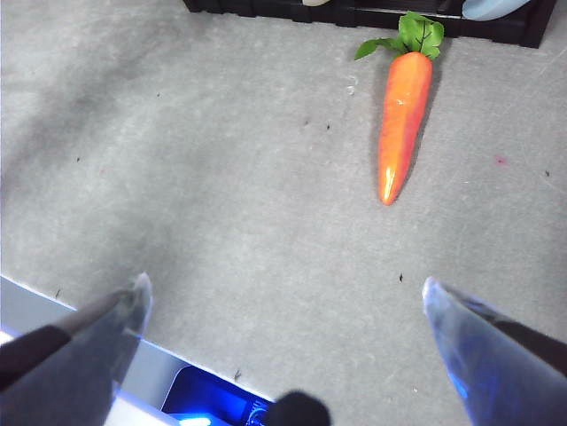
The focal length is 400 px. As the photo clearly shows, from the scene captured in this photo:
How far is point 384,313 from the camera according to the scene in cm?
32.9

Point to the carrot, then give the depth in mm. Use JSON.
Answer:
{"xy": [403, 124], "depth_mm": 348}

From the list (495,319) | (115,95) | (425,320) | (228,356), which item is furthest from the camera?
(115,95)

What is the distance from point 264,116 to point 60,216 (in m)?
0.255

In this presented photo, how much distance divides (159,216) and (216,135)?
0.105 m

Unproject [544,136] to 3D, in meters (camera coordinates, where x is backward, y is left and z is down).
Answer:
(-0.342, -0.216, -0.064)

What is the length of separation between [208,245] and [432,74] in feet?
0.901

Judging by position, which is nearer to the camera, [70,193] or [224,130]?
[224,130]

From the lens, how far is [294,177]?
1.285 ft

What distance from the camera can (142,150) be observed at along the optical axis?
1.485ft

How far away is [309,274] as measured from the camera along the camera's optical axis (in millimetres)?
356

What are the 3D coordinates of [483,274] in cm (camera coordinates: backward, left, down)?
(-32.0, -15.3, 5.0)

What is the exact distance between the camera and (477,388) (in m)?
0.105

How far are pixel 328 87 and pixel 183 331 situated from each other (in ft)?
0.920

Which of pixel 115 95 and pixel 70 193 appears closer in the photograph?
pixel 70 193

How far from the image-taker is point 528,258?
31.5 cm

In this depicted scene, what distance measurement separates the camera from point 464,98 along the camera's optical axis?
1.222 ft

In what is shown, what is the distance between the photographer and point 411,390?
0.307m
